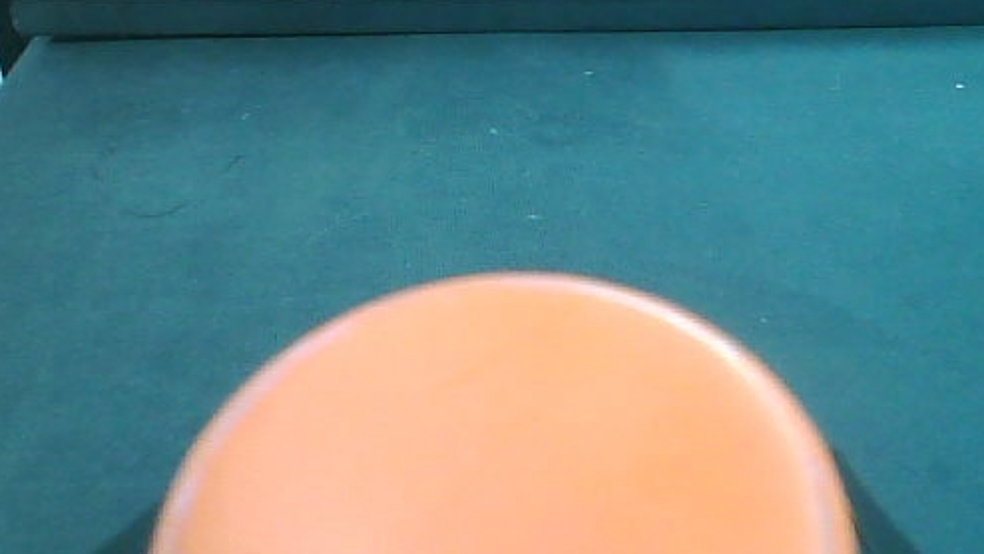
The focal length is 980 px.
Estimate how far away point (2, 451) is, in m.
0.508
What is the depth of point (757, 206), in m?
0.691
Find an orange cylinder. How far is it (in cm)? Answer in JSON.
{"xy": [516, 517], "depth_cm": 8.6}
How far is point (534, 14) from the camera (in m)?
0.888
